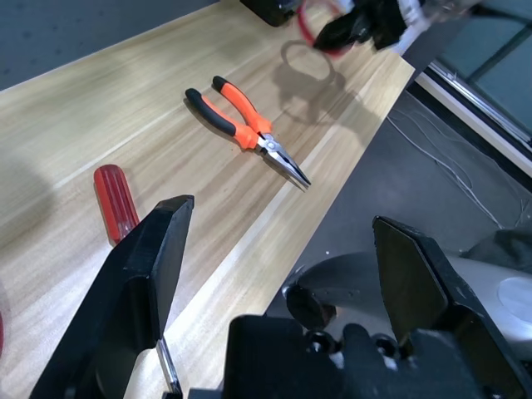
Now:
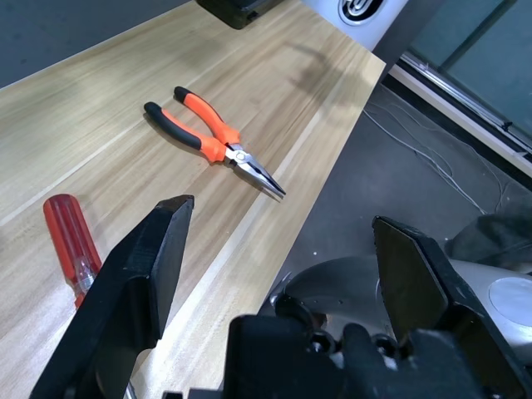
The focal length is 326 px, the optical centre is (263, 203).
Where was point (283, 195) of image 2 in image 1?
[308, 185]
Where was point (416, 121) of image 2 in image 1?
[439, 131]
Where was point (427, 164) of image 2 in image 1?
[447, 174]
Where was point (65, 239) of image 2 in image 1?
[112, 204]
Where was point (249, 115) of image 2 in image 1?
[281, 108]
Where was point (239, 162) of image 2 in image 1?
[270, 150]
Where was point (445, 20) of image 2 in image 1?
[477, 30]
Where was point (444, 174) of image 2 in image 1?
[463, 186]
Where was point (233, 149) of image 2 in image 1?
[264, 138]
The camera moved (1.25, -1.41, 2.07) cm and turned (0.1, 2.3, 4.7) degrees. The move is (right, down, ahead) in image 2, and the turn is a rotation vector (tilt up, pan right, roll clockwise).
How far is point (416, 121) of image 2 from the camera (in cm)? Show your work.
Same point in image 1: (439, 131)
Lens distortion: small
Without the rotation = (439, 131) rotated by (-0.1, -2.3, -4.7) degrees = (416, 120)
Disparity in y = 120 - 121 = -1 px, too small to triangulate
Estimated depth ≈ 167.6 cm
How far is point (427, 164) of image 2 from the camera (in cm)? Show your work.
Same point in image 1: (447, 174)
Lens distortion: small
Without the rotation = (447, 174) rotated by (-0.1, -2.3, -4.7) degrees = (427, 161)
Disparity in y = 161 - 164 = -3 px, too small to triangulate
Estimated depth ≈ 149.6 cm
